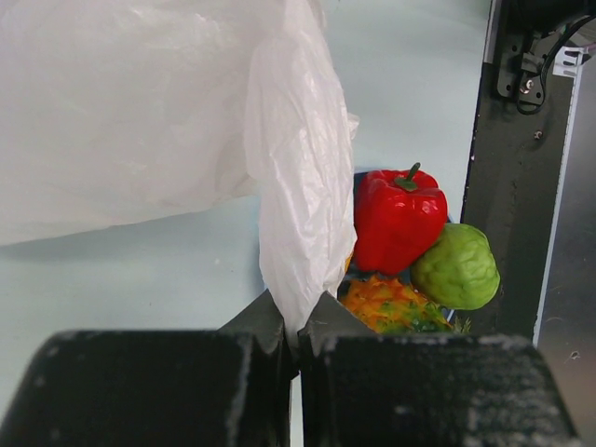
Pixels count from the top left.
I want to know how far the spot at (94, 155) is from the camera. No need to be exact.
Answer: Close to 31 centimetres.
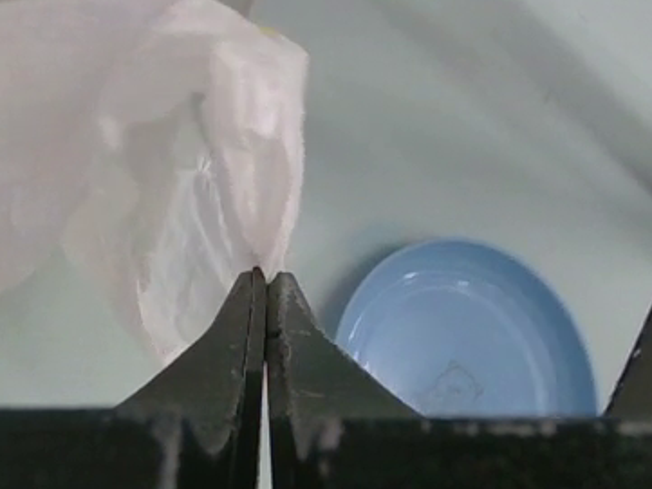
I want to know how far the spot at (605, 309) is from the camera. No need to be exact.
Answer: Close to 55 centimetres.
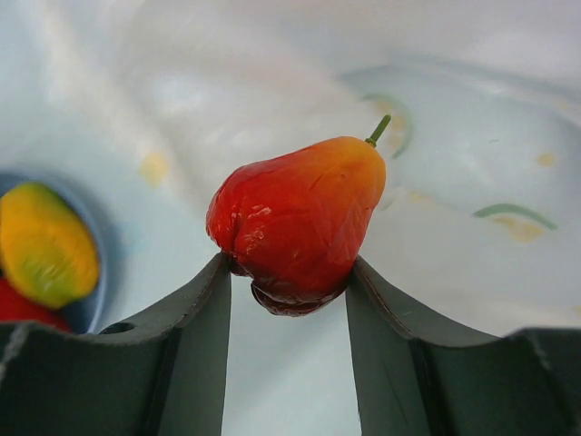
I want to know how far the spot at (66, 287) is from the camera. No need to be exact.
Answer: Close to 28 centimetres.
